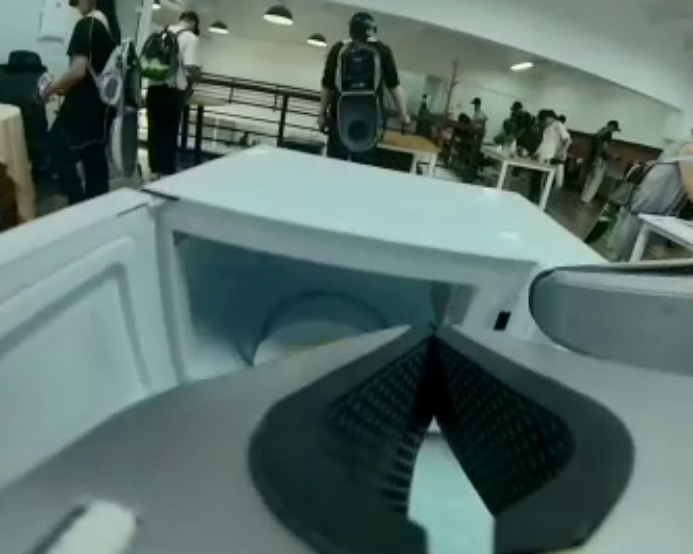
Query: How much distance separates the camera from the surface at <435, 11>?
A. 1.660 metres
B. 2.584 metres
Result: B.
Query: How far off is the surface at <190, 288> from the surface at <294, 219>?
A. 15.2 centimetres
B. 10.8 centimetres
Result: A.
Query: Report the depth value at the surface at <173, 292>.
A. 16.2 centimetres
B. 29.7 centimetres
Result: B.
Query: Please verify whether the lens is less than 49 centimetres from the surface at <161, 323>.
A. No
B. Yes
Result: B.
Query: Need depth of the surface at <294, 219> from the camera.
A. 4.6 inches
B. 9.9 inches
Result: B.
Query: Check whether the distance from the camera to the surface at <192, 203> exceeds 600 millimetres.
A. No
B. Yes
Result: A.
